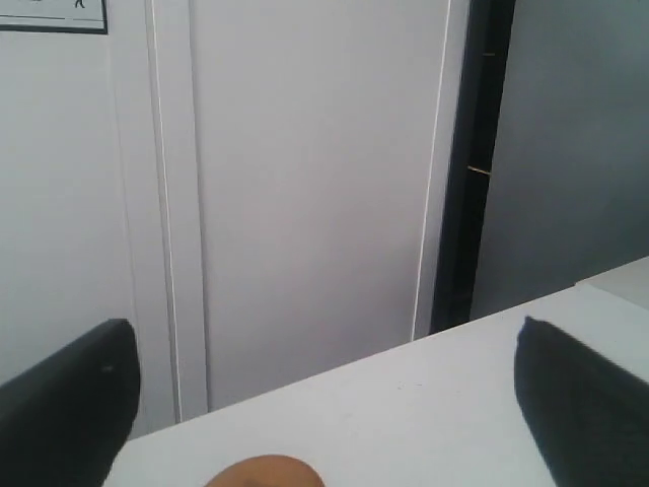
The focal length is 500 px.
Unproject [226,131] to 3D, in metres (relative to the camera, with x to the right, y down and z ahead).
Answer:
(-0.167, -0.156, 0.869)

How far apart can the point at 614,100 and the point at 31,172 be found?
1.02 m

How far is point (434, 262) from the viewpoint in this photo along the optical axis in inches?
48.69

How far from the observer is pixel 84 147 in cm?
76.8

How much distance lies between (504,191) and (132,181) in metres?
0.79

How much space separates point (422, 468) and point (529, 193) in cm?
79.0

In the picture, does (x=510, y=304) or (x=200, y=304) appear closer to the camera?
(x=200, y=304)

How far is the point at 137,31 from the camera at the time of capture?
756 mm

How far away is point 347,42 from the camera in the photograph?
0.93 m

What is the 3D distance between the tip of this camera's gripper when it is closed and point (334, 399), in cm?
46.7

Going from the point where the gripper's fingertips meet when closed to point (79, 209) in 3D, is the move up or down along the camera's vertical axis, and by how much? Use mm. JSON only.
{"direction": "up", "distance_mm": 50}

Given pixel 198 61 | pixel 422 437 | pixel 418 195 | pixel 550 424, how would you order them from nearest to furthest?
pixel 550 424 < pixel 422 437 < pixel 198 61 < pixel 418 195

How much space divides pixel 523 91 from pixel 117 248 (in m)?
0.86

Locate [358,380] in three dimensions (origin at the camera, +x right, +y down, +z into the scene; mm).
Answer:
(42, 187, 587)

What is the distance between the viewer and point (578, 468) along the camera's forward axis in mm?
95

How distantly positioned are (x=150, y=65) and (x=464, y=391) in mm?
644

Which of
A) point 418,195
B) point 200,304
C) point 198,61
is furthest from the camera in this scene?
point 418,195

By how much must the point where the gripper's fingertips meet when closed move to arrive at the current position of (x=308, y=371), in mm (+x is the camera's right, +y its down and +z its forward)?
(-34, 315, 1031)

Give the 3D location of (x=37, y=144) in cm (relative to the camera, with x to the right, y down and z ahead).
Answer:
(-41.7, -11.2, 73.6)

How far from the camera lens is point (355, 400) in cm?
55.6

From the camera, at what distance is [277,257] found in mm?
1004

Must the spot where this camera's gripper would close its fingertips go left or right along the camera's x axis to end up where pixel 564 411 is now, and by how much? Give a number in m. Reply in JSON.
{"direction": "right", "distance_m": 0.046}

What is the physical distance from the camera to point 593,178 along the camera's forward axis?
1016 mm

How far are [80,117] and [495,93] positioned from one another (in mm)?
828

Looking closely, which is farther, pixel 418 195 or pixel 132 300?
pixel 418 195

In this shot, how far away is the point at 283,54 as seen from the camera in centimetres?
87.8

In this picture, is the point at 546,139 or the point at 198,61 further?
the point at 546,139
